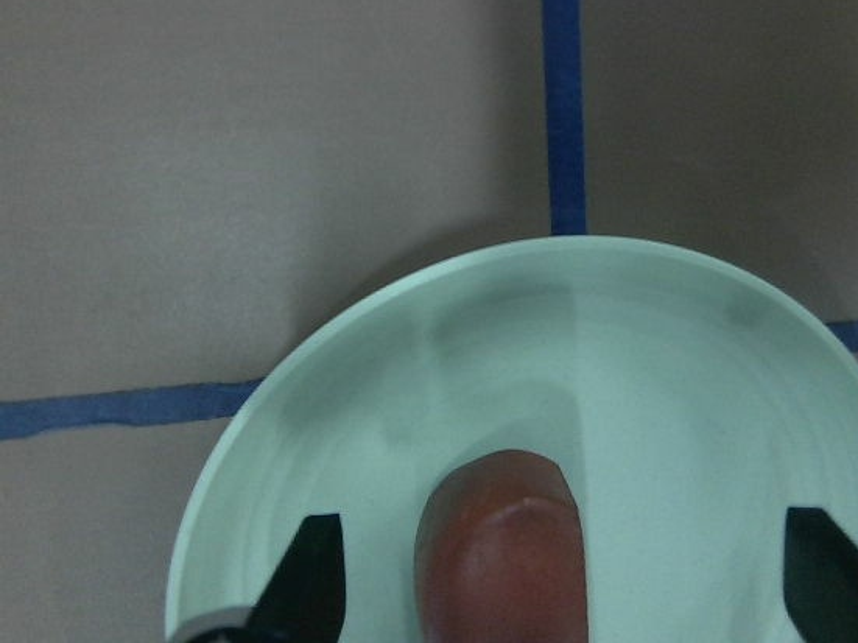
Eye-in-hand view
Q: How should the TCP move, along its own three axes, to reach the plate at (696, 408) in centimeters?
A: 4.3 cm right, 1.3 cm up and 4.8 cm forward to get there.
